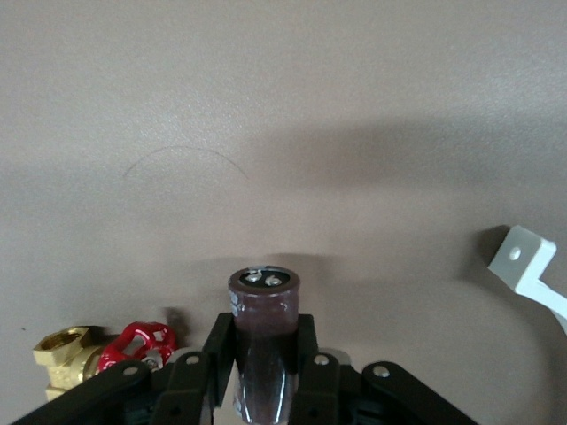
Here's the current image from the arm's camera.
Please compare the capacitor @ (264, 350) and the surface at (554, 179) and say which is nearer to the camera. capacitor @ (264, 350)
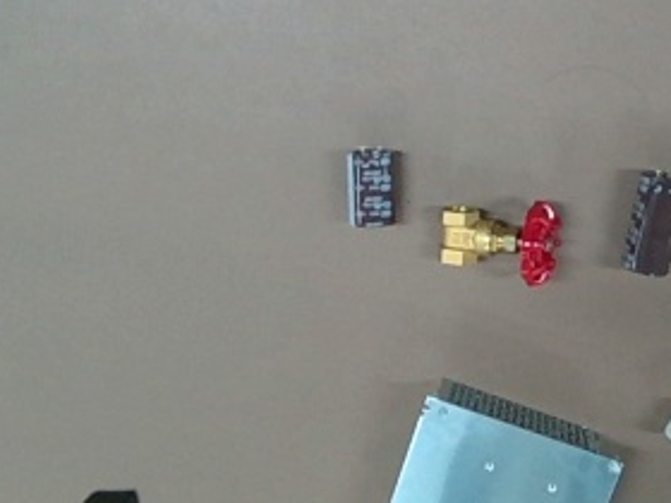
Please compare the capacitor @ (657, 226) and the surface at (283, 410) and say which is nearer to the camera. capacitor @ (657, 226)
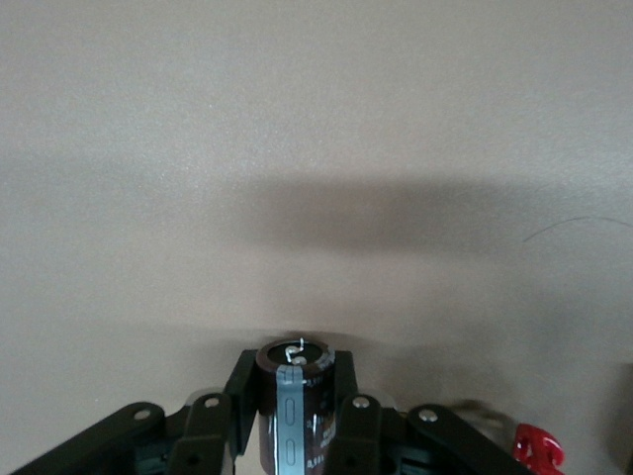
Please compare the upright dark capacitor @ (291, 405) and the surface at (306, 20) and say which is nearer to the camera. upright dark capacitor @ (291, 405)
